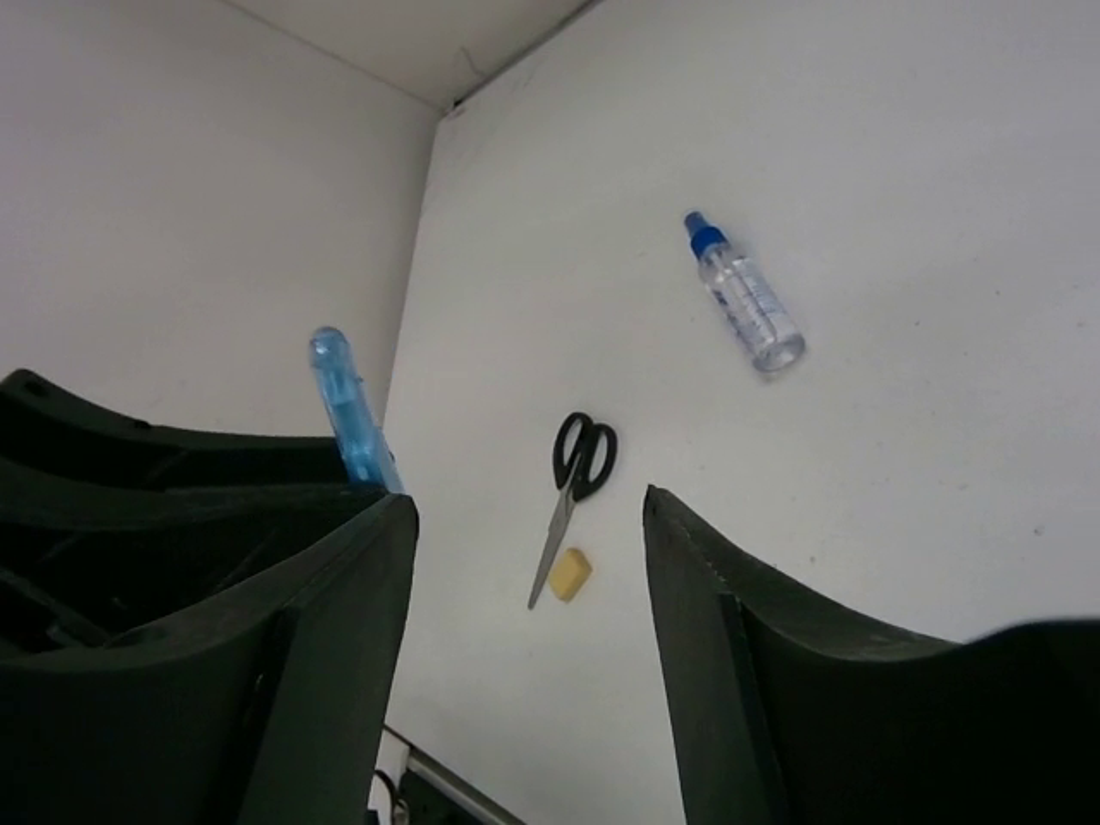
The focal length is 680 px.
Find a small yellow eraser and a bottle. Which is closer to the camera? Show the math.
Small yellow eraser: at (571, 571), depth ≈ 48.1 cm
Bottle: at (731, 275), depth ≈ 42.0 cm
Compare the depths: 42.0 < 48.1
Closer to the camera: bottle
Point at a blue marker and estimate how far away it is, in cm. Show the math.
Position in the image: (368, 459)
Opposite edges: (319, 329), (376, 483)
Span in the image = sqrt((376 - 319)^2 + (483 - 329)^2) = 164 px
Actual span ≈ 5.2 cm
Distance = focal length * actual span / span in the image = 680 * 5.2 / 164 = 21.6 cm
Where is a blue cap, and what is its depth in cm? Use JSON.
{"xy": [705, 236], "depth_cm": 43.2}
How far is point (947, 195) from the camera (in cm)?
33.9
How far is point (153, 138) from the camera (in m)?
0.693
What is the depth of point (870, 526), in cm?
33.6
